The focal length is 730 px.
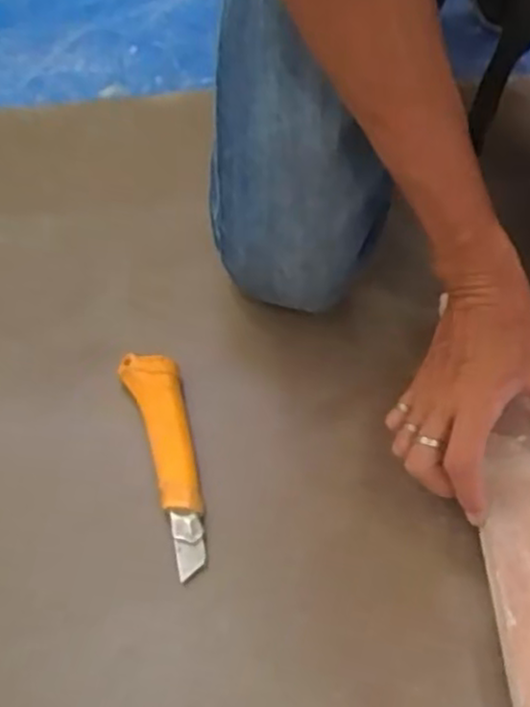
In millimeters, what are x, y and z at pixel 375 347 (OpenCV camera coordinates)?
(85, -3, 557)

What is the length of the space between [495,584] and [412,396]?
131 millimetres

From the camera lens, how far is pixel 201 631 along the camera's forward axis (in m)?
0.429

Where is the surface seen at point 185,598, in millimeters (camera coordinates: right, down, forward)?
(-49, 153, 442)

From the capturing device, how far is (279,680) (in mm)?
409

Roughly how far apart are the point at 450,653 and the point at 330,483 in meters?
0.137

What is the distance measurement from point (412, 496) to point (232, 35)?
1.055 feet

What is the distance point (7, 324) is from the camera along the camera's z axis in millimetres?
577

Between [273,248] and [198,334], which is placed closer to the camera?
[273,248]

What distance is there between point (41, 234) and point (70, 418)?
0.626ft

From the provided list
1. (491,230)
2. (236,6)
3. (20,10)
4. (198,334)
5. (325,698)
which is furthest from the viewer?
(20,10)

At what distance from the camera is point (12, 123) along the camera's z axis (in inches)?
29.57

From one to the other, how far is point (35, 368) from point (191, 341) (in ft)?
0.388

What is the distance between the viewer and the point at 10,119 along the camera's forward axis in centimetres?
75.4

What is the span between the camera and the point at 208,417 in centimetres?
51.6

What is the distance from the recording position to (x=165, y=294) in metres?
0.613

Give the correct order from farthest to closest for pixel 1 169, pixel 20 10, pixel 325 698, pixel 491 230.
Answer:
1. pixel 20 10
2. pixel 1 169
3. pixel 491 230
4. pixel 325 698

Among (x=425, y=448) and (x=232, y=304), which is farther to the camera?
(x=232, y=304)

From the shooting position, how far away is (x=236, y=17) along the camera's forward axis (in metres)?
0.492

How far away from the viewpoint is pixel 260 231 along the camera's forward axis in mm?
506

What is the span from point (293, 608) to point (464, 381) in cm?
17.5

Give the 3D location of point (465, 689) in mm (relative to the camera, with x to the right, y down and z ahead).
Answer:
(115, 193, 393)
